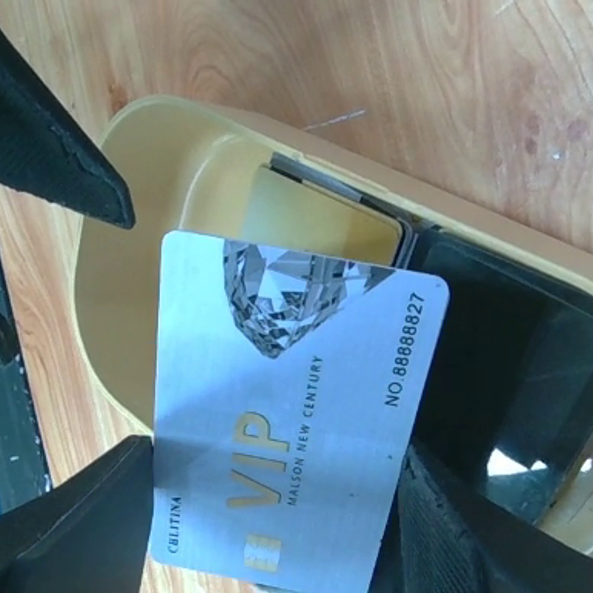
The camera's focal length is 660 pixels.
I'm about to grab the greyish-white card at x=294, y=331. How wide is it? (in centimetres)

5.3 cm

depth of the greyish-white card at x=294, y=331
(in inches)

5.0 in

